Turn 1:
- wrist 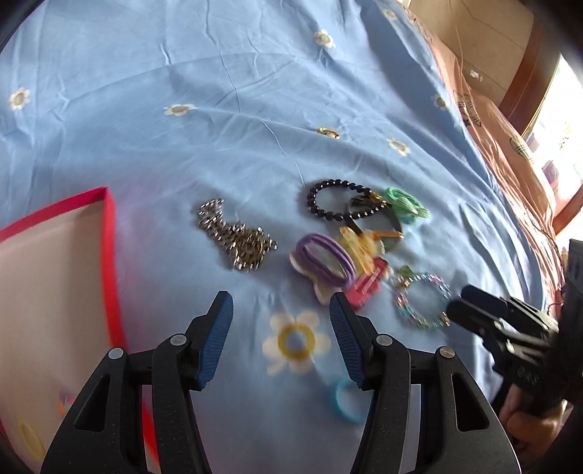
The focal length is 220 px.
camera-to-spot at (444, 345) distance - 14 cm.
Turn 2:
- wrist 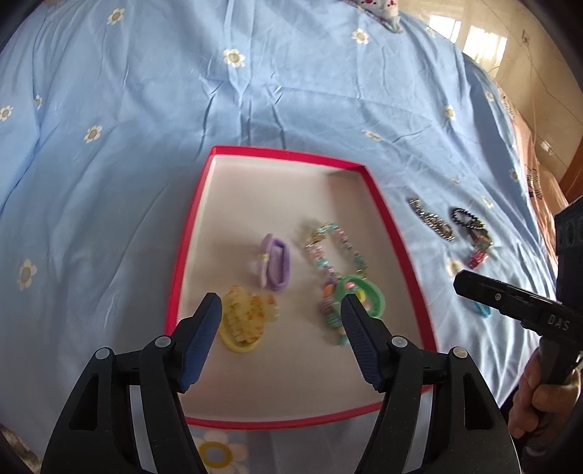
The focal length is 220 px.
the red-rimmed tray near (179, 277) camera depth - 16 cm.
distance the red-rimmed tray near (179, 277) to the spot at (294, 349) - 10 cm.
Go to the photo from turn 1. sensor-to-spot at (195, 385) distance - 6 cm.
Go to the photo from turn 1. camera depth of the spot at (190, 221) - 18 cm.
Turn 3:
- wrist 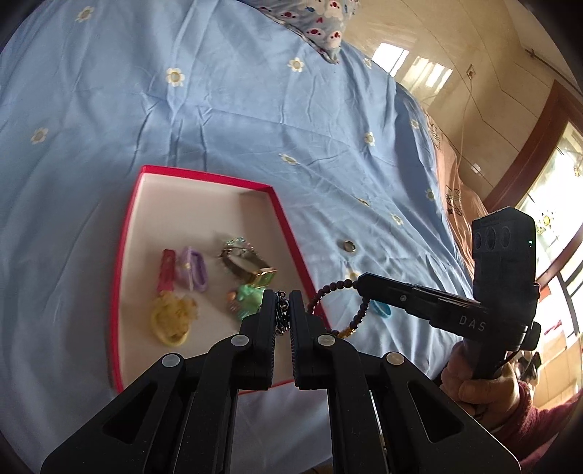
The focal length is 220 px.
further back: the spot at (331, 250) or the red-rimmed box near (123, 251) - The spot at (331, 250).
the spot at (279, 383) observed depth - 19 cm.
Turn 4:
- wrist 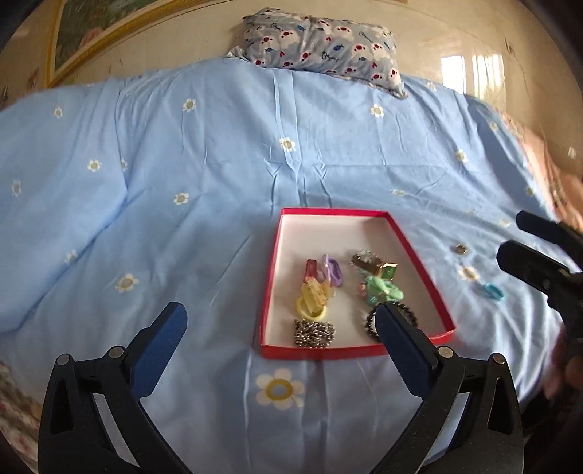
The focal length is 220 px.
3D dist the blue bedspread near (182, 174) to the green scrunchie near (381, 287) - 60 cm.
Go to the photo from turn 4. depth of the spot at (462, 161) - 53 cm.
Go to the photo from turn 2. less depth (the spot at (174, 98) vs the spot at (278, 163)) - The spot at (278, 163).
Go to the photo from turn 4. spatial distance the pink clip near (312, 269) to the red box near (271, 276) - 6 cm.
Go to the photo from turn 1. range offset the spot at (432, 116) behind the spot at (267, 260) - 22 cm.
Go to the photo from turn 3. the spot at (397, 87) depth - 72 cm.
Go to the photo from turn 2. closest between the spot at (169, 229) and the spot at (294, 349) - The spot at (294, 349).
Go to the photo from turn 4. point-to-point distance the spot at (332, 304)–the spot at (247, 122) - 53 cm.
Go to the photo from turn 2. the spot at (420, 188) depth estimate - 32 cm.
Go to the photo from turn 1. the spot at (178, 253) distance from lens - 16 cm.
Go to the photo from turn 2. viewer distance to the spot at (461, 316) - 19 cm.
